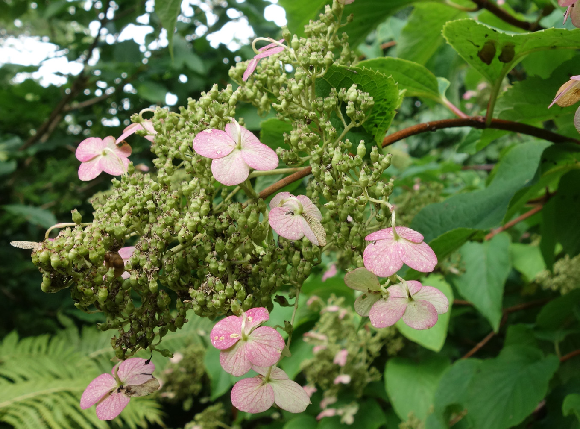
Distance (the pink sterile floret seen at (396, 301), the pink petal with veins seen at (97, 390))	9.6 centimeters
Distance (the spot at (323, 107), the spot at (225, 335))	7.9 centimeters
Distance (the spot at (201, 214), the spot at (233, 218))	1.0 centimeters
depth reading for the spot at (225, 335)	16.9 centimeters
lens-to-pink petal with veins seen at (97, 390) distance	19.0 centimeters
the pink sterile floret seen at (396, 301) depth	17.9 centimeters
